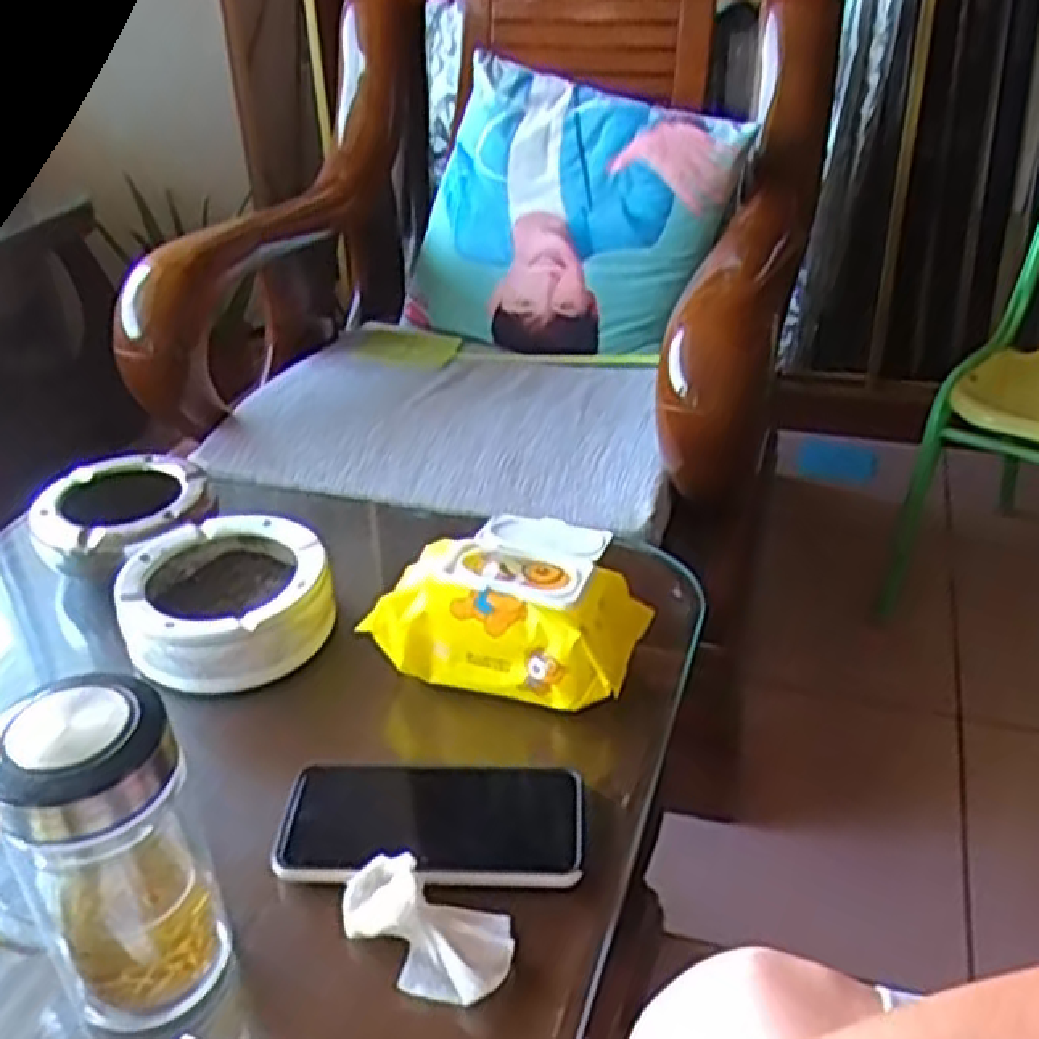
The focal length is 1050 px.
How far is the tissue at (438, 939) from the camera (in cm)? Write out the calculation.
Edges: (346, 883), (503, 982)
Real size ≈ 9.3 cm
Size in the image = sqrt((503 - 346)^2 + (982 - 883)^2) = 186 px
Distance from the camera = focal length * real size / size in the image = 1050 * 9.3 / 186 = 52.5 cm
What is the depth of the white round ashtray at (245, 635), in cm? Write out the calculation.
Edges: (114, 606), (337, 606)
Real size ≈ 15.6 cm
Size in the image = 337 - 114 = 223 px
Distance from the camera = focal length * real size / size in the image = 1050 * 15.6 / 223 = 73.5 cm
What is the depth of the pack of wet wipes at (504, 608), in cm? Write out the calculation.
Edges: (378, 598), (625, 681)
Real size ≈ 17.4 cm
Size in the image = sqrt((625 - 378)^2 + (681 - 598)^2) = 261 px
Distance from the camera = focal length * real size / size in the image = 1050 * 17.4 / 261 = 70.0 cm
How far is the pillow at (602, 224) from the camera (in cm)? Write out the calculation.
Edges: (439, 180), (706, 256)
Real size ≈ 36.4 cm
Size in the image = sqrt((706 - 439)^2 + (256 - 180)^2) = 278 px
Distance from the camera = focal length * real size / size in the image = 1050 * 36.4 / 278 = 137.5 cm
